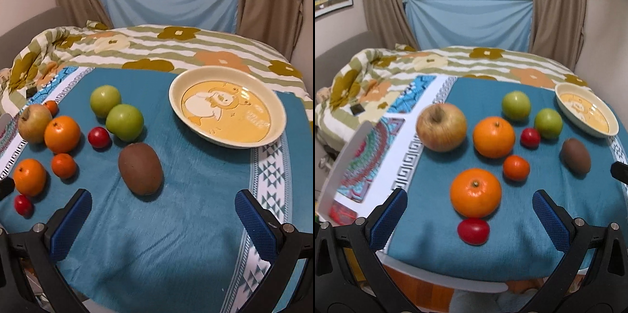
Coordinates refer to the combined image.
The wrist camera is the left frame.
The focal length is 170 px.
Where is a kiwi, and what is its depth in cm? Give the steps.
Pixel: (140, 172)
Edges: (131, 143), (149, 195)
Apparent size = √((149 - 131)² + (195 - 143)²) = 55 px
Real size ≈ 6.5 cm
Distance from the camera = focal length · real size / apparent size = 170 · 6.5 / 55 = 20.1 cm
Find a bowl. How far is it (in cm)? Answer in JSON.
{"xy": [277, 103], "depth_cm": 24.5}
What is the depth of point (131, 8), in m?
1.215
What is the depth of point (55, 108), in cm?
29.6
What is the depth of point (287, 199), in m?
0.176
